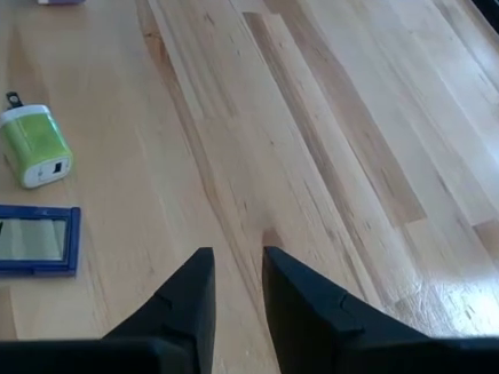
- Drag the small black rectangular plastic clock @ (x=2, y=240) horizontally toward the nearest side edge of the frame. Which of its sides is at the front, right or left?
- left
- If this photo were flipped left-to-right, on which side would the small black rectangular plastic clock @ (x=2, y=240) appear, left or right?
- right
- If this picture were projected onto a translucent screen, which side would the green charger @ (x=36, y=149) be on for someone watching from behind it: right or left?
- right
